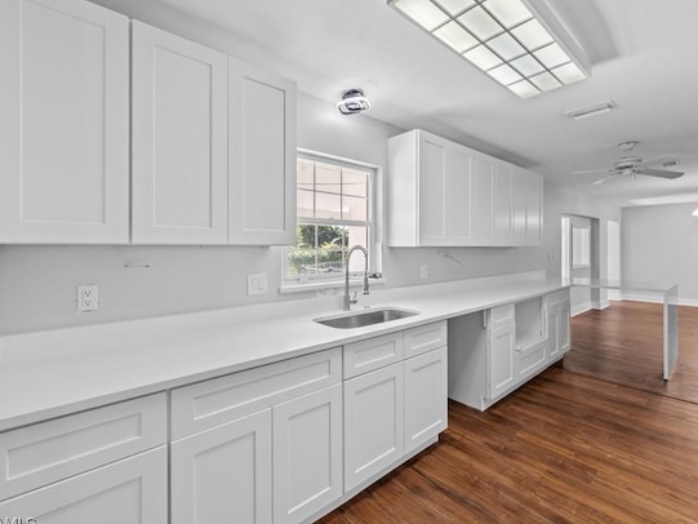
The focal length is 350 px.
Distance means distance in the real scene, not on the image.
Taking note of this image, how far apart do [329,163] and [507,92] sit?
4.32 feet

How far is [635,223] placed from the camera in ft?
26.4

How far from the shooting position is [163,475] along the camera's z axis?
1.21 meters

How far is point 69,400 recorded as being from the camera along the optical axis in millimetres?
1043

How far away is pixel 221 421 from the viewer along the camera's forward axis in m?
1.33

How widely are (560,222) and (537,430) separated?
432 centimetres

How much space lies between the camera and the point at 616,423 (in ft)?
8.36

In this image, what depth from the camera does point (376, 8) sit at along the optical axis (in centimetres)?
156

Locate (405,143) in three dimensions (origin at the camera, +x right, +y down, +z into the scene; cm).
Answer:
(45, -93, 278)

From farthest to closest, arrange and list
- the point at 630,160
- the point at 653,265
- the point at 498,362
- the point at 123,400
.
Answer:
1. the point at 653,265
2. the point at 630,160
3. the point at 498,362
4. the point at 123,400

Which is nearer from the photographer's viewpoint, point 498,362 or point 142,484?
point 142,484

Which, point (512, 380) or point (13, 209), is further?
point (512, 380)

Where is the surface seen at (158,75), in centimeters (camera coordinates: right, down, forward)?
(-79, -77, 149)

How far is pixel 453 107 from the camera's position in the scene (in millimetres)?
2631

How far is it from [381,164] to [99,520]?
8.50 feet

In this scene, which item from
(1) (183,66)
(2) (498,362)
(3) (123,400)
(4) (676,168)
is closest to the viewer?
(3) (123,400)

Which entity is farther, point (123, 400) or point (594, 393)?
point (594, 393)

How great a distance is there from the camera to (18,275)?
146cm

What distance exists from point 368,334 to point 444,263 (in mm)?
1890

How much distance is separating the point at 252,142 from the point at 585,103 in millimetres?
2391

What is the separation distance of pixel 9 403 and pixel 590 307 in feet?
27.8

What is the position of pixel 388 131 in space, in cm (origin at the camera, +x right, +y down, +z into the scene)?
(34, -109, 295)

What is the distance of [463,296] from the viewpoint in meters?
3.16
